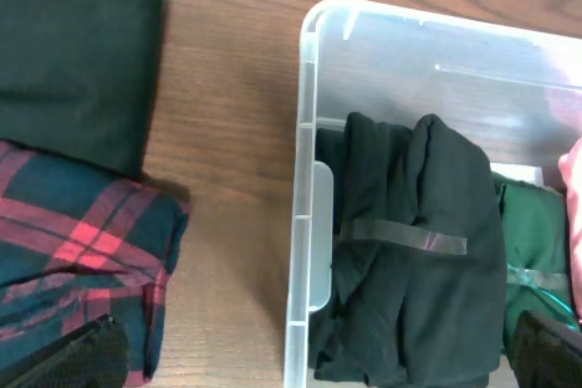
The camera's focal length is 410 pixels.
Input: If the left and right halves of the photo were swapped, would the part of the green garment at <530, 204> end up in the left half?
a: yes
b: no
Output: a
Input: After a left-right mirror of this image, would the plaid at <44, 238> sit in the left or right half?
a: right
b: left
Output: a
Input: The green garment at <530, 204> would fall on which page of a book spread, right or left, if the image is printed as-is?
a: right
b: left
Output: a
